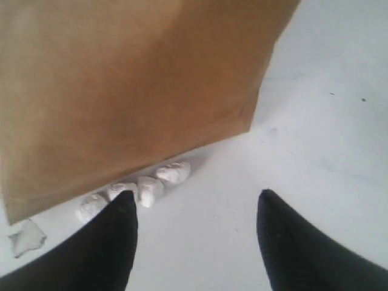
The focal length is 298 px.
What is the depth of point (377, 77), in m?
0.36
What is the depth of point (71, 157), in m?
0.16
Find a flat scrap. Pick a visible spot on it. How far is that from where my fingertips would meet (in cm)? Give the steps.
Where the fingertips would meet: at (197, 211), depth ≈ 12.0 cm
Flat scrap: at (24, 236), depth ≈ 21.2 cm
Forward = object depth - fingertip depth = 21.2 - 12.0 = 9.2 cm
Right of the fingertips ≈ -12.0 cm
Down from the fingertips ≈ 4.1 cm
Total distance = √(forward² + right² + down²) = √(9.2² + (-12.0)² + 4.1²) = 15.7 cm
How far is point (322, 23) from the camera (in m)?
0.38
